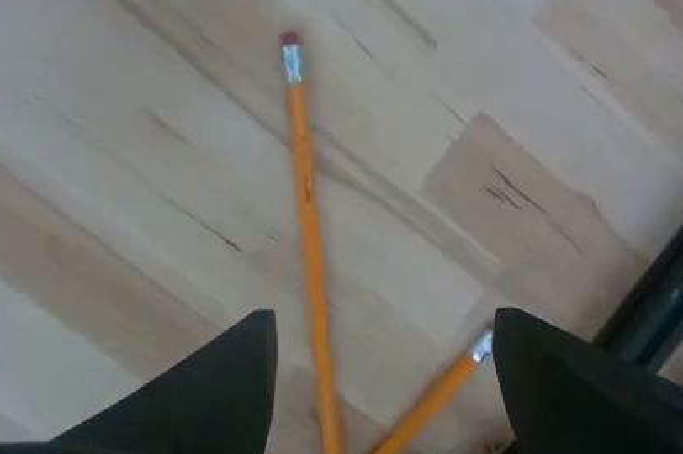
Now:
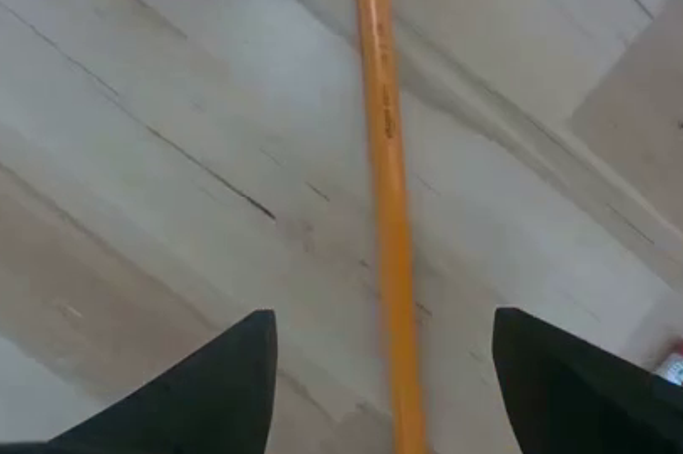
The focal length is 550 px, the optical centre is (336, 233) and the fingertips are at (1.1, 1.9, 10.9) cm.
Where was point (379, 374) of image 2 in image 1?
[307, 347]
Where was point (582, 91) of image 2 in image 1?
[427, 170]
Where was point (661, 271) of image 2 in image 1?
[480, 278]
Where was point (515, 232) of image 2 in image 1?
[388, 257]
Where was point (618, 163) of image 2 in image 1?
[450, 213]
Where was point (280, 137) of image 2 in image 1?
[244, 202]
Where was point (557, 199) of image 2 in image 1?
[413, 236]
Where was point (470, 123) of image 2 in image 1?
[358, 192]
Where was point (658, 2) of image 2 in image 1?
[470, 117]
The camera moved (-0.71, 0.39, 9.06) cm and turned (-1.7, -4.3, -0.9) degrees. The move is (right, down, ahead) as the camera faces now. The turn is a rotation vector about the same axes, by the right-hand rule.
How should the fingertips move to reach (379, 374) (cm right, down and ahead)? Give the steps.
Match in image 1: (307, 347)
Lens distortion: small
With the camera's turn undone = (307, 347) rotated by (1.7, 4.3, 0.9) degrees = (347, 330)
Disparity in y = 330 - 374 = -44 px
Pixels from centre = 330 - 233 = 97 px
Depth = (focal length × move down - pixels from centre × move ahead) / disparity = (550 × 0.39 - 97 × 9.06) / (-44) = (214.5 - 878.82) / (-44) = -664.32 / (-44) = 15.1 cm
Right of the camera = (x - centre x) × depth / focal length = (379 - 336) × 15.1 / 550 = 1.2 cm
Down from the camera = (y - centre y) × depth / focal length = (374 - 233) × 15.1 / 550 = 3.9 cm
Offset = (right, down, depth) - fingertips = (1.2, 3.9, 15.1) - (1.1, 1.9, 10.9) = (0.1, 2.0, 4.2) cm
Would closing now pinch that exact spot? no
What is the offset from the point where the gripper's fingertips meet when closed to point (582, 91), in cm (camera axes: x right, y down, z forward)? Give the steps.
Match in image 1: (427, 170)
Lens distortion: small
With the camera's turn undone = (427, 170) rotated by (1.7, 4.3, 0.9) degrees = (472, 154)
Disparity in x = 472 - 582 = -110 px
Pixels from centre = 472 - 336 = 136 px
Depth = (focal length × move right - pixels from centre × move ahead) / disparity = (550 × (-0.71) - 136 × 9.06) / (-110) = (-390.5 - 1232.16) / (-110) = -1622.66 / (-110) = 14.8 cm
Right of the camera = (x - centre x) × depth / focal length = (582 - 336) × 14.8 / 550 = 6.6 cm
Down from the camera = (y - centre y) × depth / focal length = (91 - 233) × 14.8 / 550 = -3.8 cm
Offset = (right, down, depth) - fingertips = (6.6, -3.8, 14.8) - (1.1, 1.9, 10.9) = (5.5, -5.7, 3.9) cm
Would closing now pinch that exact spot? no
